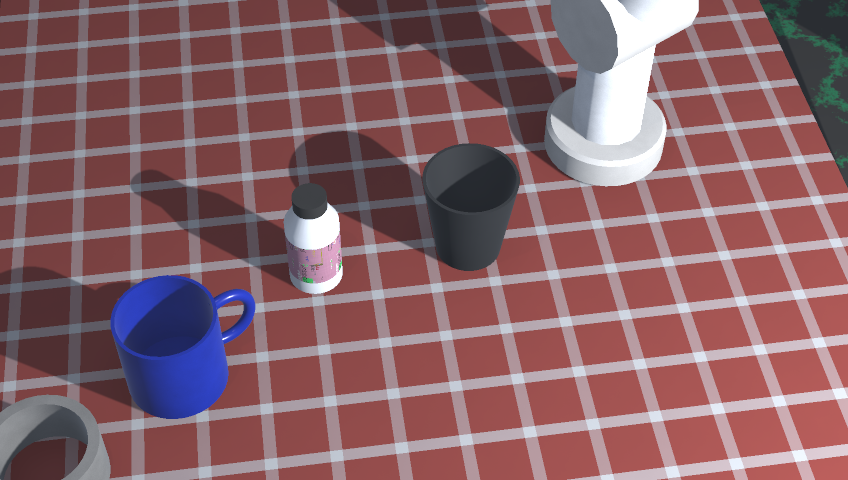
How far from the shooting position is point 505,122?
1.336 m

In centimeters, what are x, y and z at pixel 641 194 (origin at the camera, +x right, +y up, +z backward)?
(20.7, 4.3, -127.5)

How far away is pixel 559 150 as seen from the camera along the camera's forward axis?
127.3 cm

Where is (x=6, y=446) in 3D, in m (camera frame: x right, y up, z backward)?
(-0.334, -0.165, -1.070)

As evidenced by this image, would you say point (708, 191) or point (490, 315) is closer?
point (490, 315)

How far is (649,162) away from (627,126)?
0.146 ft

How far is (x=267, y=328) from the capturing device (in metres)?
1.171

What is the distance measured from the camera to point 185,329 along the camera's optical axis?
3.782 feet

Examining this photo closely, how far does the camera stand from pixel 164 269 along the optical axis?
3.982 feet

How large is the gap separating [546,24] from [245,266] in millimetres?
445

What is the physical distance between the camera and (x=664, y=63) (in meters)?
1.393

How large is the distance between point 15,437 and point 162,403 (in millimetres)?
119

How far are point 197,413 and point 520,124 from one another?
44.4 centimetres

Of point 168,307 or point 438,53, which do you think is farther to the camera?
point 438,53

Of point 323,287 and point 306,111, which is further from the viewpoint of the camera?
point 306,111

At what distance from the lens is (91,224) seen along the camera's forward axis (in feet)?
4.094

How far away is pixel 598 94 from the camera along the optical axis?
1.224m
